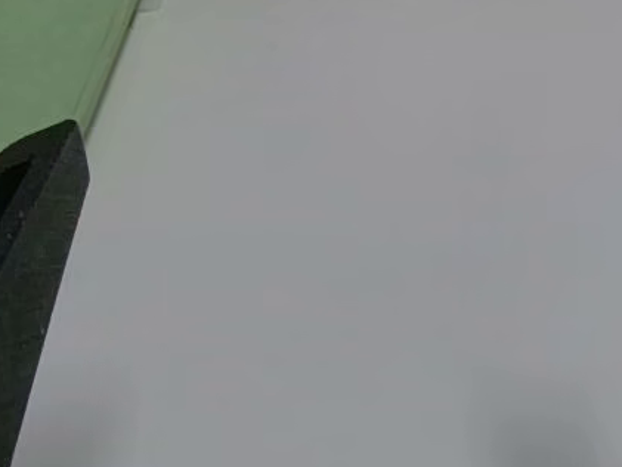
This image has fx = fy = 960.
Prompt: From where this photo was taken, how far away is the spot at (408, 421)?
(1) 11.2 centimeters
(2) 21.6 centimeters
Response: 2

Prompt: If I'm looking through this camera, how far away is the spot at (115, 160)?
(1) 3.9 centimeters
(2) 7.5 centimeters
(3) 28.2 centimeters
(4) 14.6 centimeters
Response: 3

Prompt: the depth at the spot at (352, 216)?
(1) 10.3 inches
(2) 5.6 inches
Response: 1

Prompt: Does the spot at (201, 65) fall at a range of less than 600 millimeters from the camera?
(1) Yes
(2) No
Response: 1

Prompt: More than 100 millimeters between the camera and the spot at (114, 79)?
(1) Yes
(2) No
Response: 1

